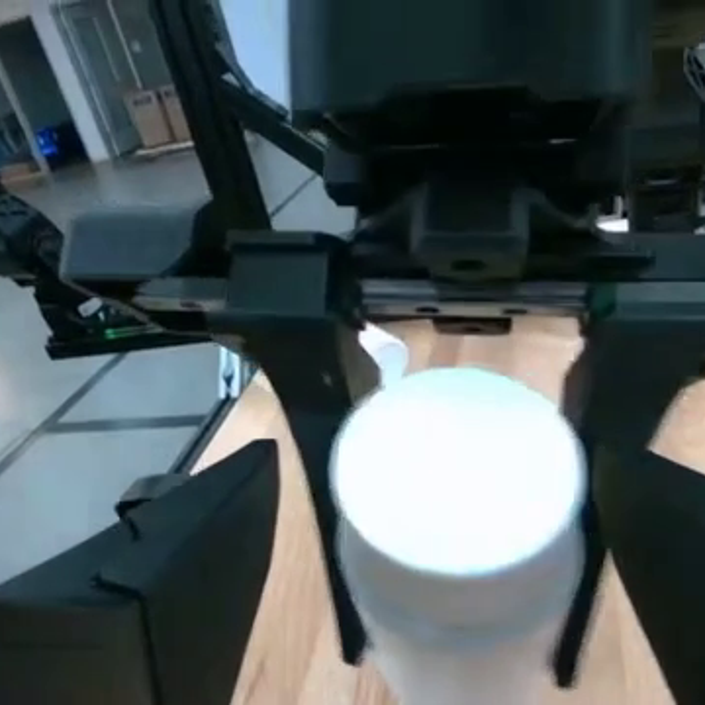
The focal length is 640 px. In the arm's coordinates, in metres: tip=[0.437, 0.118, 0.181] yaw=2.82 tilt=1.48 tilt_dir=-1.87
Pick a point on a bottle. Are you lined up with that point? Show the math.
Bottle: pixel (459, 470)
Going straight down, the gripper lands at: (434, 465)
Error right in the image: about 0.004 m
Error up in the image: about -0.013 m
Image right, in the arm's axes = (cos(yaw), sin(yaw)) = (cos(2.82), sin(2.82)) = (-0.949, 0.316)
Image up, in the arm's axes = (-sin(yaw), cos(yaw)) = (-0.316, -0.949)
Move = error right * image right + error up * image up = 0.004 * (-0.949, 0.316) + (-0.013) * (-0.316, -0.949) = (0.000, 0.014) m
Target = tip + move = (0.437, 0.118) + (0.000, 0.014) = (0.437, 0.132) m
Length of the move = sqrt(0.000^2 + 0.014^2) = 0.014 m
Lined up (within 0.02 m)? 0.014 < 0.02, so yes
